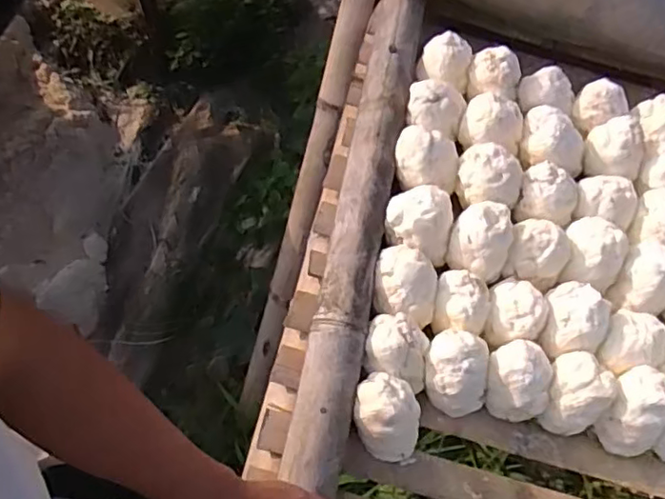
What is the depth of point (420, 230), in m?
0.658
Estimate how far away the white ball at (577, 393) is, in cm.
65.3
